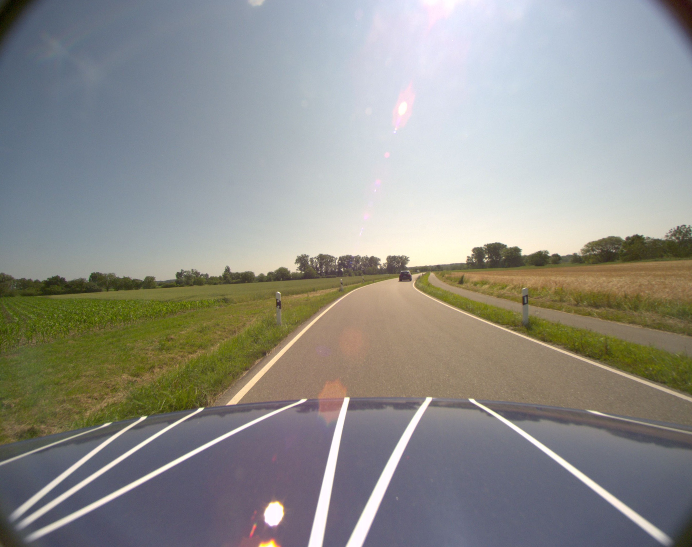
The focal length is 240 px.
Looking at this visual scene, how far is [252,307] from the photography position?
17939 millimetres

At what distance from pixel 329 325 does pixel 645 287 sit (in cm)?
1510

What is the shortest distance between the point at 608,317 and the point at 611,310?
103 centimetres

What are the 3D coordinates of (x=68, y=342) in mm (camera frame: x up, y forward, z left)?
(-2596, 9573, 11000)

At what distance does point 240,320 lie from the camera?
41.5 feet

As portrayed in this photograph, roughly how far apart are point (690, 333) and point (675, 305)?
208 cm

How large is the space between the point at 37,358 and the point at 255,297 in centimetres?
1468

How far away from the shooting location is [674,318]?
702cm

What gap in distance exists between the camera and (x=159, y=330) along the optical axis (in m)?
11.1

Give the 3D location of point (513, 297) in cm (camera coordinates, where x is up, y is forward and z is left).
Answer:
(-122, 1380, -945)

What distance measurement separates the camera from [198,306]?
17746 mm

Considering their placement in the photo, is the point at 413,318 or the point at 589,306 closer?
the point at 413,318

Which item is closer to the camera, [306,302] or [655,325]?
[655,325]

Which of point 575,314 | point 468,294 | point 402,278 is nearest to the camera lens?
point 575,314

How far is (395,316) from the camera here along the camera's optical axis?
9316 millimetres

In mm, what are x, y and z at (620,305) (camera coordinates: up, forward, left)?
(-1042, 8694, -9775)

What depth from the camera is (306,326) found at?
7720 mm

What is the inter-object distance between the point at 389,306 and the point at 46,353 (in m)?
12.8

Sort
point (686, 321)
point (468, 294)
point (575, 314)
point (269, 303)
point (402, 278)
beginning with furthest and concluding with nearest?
point (402, 278), point (269, 303), point (468, 294), point (575, 314), point (686, 321)

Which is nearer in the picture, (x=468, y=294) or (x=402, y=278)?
(x=468, y=294)

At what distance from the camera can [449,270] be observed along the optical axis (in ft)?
181

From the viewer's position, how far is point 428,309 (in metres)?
10.7

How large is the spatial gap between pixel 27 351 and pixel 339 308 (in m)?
11.6
